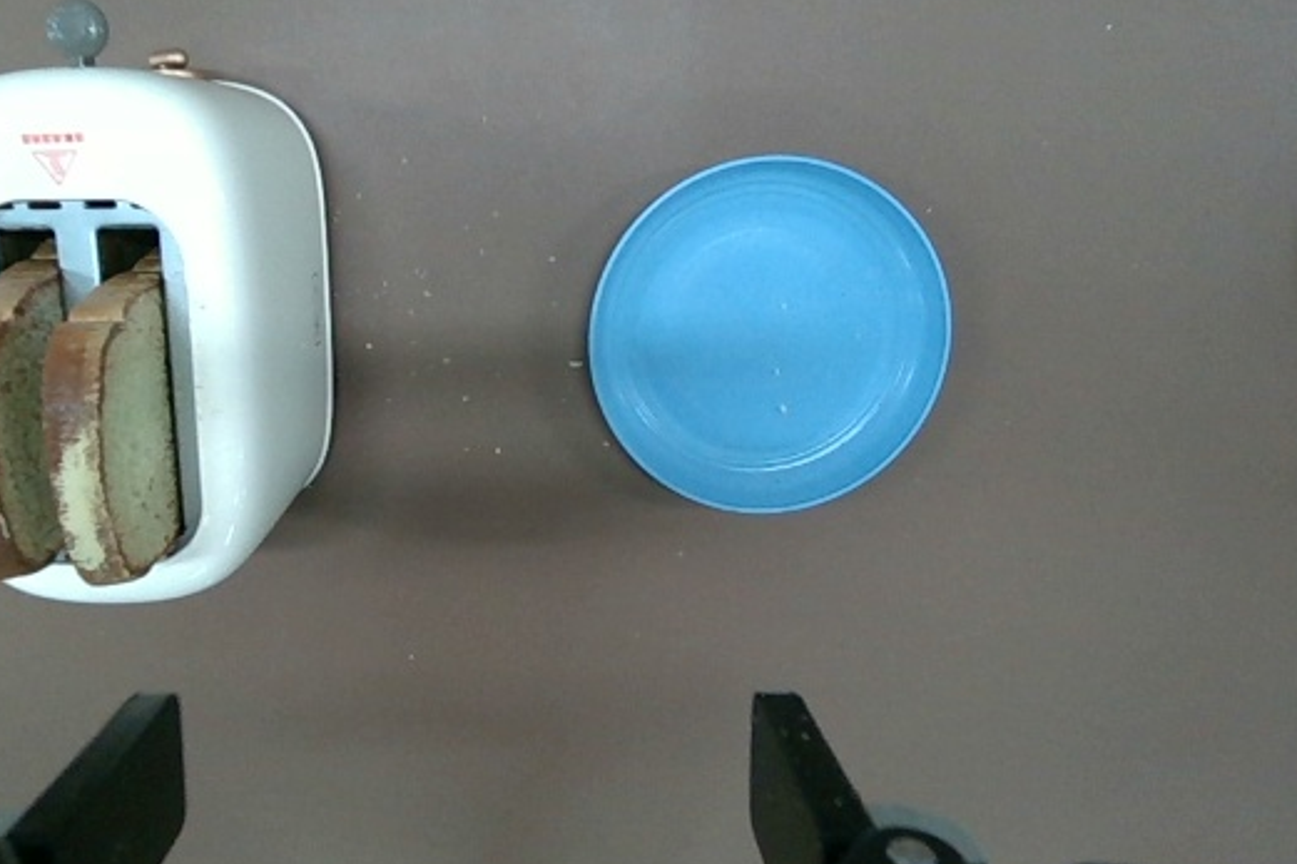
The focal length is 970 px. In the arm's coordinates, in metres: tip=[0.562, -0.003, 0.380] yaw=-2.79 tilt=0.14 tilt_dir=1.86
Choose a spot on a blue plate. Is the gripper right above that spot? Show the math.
Blue plate: at (767, 319)
Where the gripper would land: (518, 305)
Gap right in the picture ≈ 0.141 m
Gap up in the picture ≈ -0.009 m
Picture right, in the arm's axes = (cos(yaw), sin(yaw)) = (cos(-2.79), sin(-2.79)) = (-0.939, -0.344)
Picture up, in the arm's axes = (-sin(yaw), cos(yaw)) = (0.344, -0.939)
Move = gap right × picture right + gap up × picture up = 0.141 × (-0.939, -0.344) + (-0.009) × (0.344, -0.939) = (-0.135, -0.040) m
Goal = tip + move = (0.562, -0.003) + (-0.135, -0.040) = (0.427, -0.043) m
Distance to move = √((-0.135)² + (-0.040)²) = 0.141 m
Lined up (within 0.02 m)? 0.141 ≥ 0.02, so no
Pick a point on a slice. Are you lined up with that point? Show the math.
Slice: at (105, 382)
Where the gripper would land: (518, 305)
Gap right in the picture ≈ -0.135 m
Gap up in the picture ≈ 0.015 m (as if seen from straight overhead; perspective puts the point's pixel below the landing spot)
Picture right, in the arm's axes = (cos(yaw), sin(yaw)) = (cos(-2.79), sin(-2.79)) = (-0.939, -0.344)
Picture up, in the arm's axes = (-sin(yaw), cos(yaw)) = (0.344, -0.939)
Move = gap right × picture right + gap up × picture up = -0.135 × (-0.939, -0.344) + 0.015 × (0.344, -0.939) = (0.132, 0.032) m
Goal = tip + move = (0.562, -0.003) + (0.132, 0.032) = (0.694, 0.029) m
Distance to move = √(0.132² + 0.032²) = 0.136 m
Lined up (within 0.02 m)? 0.136 ≥ 0.02, so no
